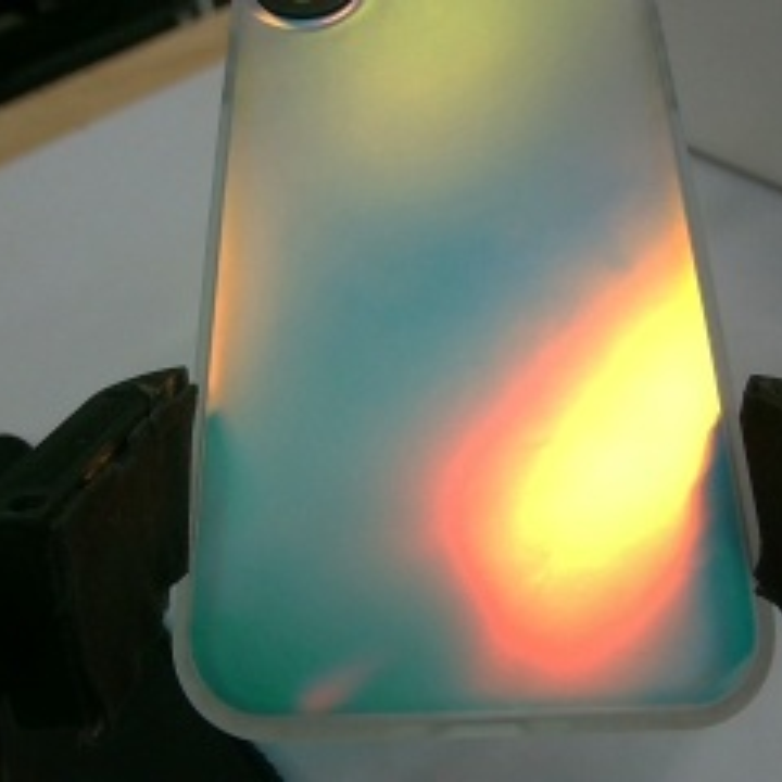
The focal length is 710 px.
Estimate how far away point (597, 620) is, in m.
0.08
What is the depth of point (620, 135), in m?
0.10
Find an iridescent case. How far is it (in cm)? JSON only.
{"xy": [470, 562], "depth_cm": 8.5}
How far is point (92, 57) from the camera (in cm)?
171.1
